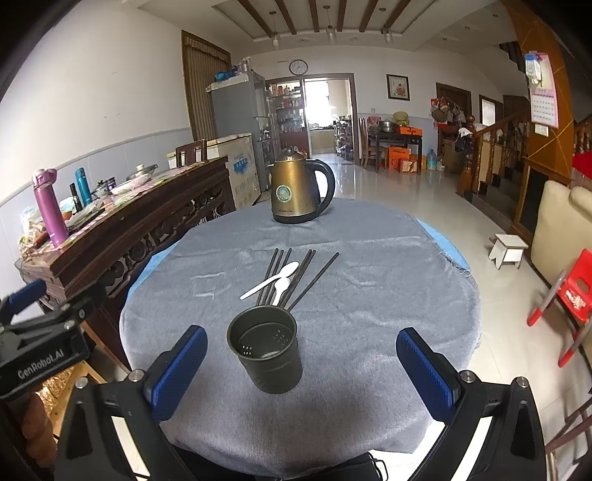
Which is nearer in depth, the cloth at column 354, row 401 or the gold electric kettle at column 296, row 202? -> The cloth, I think.
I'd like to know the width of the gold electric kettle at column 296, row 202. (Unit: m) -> Close to 0.20 m.
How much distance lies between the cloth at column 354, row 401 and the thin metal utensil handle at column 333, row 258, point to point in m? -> Close to 0.34 m.
